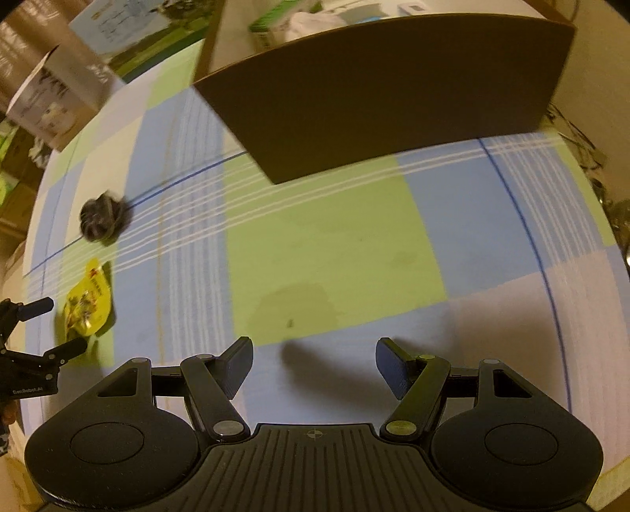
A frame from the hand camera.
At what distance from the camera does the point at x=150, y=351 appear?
approx. 22cm
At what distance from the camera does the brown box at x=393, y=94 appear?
approx. 15cm
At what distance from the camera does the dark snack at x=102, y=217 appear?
approx. 25cm
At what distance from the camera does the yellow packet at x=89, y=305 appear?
approx. 25cm
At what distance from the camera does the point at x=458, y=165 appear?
approx. 19cm
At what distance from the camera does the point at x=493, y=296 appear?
approx. 16cm
